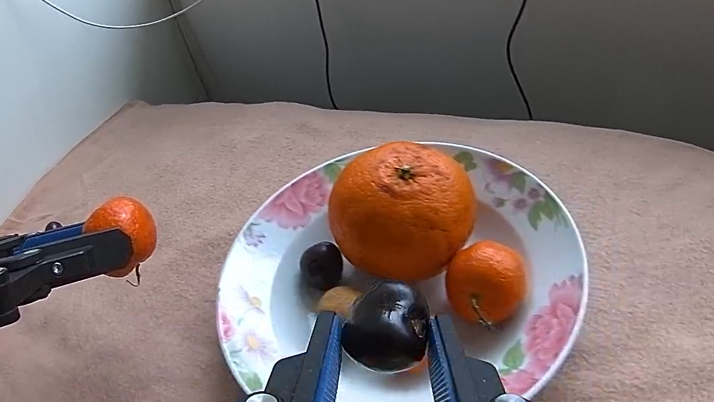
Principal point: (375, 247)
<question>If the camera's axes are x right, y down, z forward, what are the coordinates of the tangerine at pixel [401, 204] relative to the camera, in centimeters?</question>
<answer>(0.9, -0.7, 17.8)</answer>
